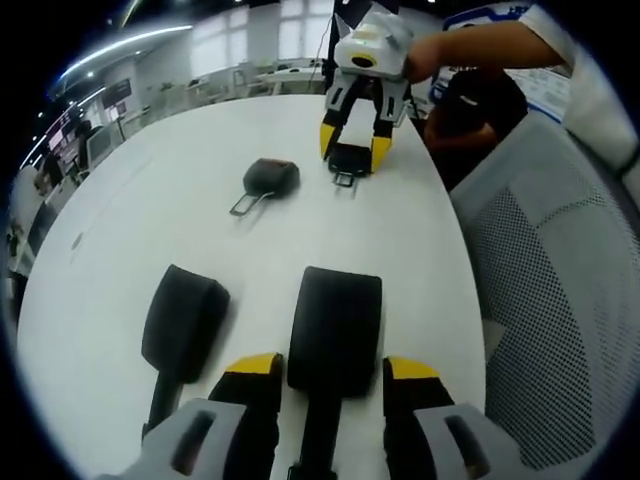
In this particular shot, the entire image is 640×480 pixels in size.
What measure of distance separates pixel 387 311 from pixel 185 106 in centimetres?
399.3

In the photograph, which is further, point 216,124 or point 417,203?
point 216,124

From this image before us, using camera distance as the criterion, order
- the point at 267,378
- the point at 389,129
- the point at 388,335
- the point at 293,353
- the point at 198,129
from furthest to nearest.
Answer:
the point at 198,129 → the point at 389,129 → the point at 388,335 → the point at 293,353 → the point at 267,378

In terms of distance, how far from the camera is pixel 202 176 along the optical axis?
242 mm

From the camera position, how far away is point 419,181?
0.26 meters

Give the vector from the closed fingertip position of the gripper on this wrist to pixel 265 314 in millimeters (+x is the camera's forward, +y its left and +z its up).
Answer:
(28, 49, 15)

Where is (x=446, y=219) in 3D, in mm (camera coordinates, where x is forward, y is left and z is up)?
(219, -139, 41)

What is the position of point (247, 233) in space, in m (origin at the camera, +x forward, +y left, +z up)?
(0.187, 0.075, 0.019)

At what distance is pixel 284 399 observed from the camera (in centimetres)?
11.1

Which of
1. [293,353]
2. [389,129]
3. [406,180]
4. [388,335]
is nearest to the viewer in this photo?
[293,353]

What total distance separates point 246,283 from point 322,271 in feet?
0.21

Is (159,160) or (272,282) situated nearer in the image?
(272,282)

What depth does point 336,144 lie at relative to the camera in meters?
0.25

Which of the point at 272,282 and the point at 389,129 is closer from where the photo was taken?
the point at 272,282

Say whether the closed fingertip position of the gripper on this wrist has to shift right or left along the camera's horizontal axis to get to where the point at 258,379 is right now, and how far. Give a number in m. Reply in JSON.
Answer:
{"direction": "left", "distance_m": 0.034}

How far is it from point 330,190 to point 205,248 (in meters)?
0.15

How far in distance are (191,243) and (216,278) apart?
5.5 cm

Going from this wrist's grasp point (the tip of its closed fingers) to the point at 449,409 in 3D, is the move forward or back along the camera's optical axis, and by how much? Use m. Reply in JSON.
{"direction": "back", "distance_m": 0.066}

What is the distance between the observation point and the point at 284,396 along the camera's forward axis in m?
0.11

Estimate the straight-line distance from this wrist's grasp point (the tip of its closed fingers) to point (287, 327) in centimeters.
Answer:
4.1

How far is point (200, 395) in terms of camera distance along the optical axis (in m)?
0.10

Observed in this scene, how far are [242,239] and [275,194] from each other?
0.222 feet

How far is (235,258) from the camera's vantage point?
17.0cm

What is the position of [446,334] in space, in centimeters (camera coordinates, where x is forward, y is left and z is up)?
(14.1, -9.4, -6.3)

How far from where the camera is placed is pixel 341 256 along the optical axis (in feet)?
0.58

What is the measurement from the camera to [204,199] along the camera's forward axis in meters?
0.21

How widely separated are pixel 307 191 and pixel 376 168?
0.298 feet
